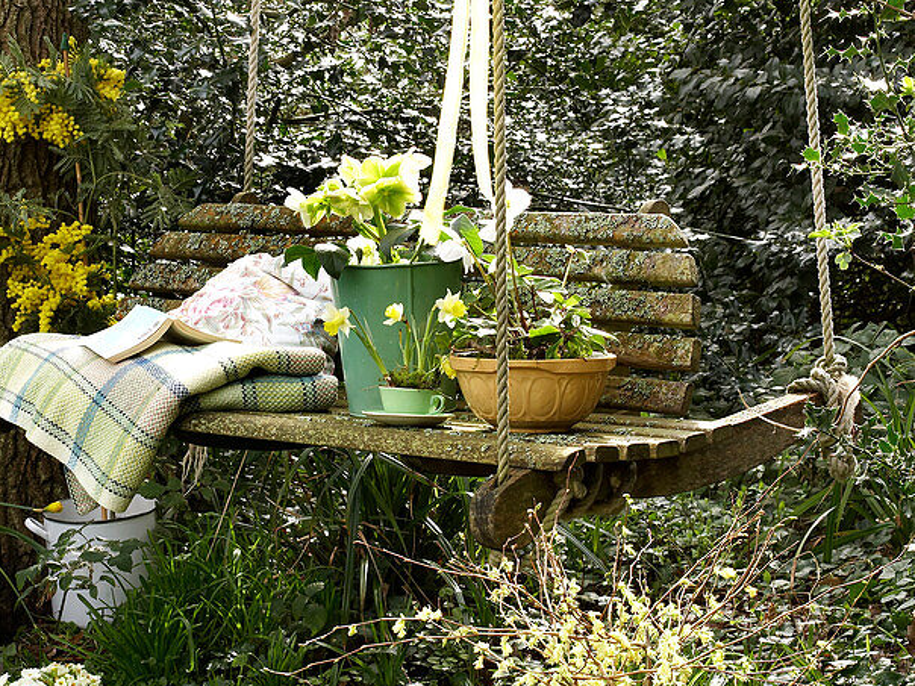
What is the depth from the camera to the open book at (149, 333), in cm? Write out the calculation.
Edges: (81, 342), (219, 339)
True size across the view: about 29.3 cm
Apparent size = sqrt((219 - 81)^2 + (342 - 339)^2) = 138 px
Focal length: about 1350 px
Depth = focal length * true size / apparent size = 1350 * 29.3 / 138 = 286.6 cm
